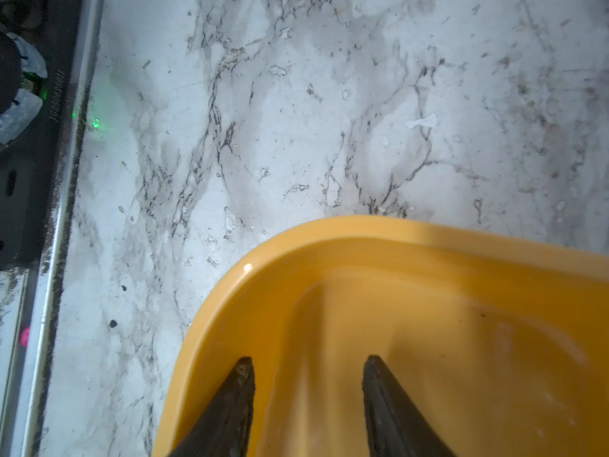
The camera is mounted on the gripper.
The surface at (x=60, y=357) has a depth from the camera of 14.7 cm.
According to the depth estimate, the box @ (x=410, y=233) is 6.6 cm from the camera.
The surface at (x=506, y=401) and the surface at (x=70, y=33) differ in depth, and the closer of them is the surface at (x=506, y=401).
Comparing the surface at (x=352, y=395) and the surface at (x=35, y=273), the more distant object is the surface at (x=35, y=273).
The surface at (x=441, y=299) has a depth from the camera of 12.0 cm.
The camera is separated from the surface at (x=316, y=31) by 15.0 cm.
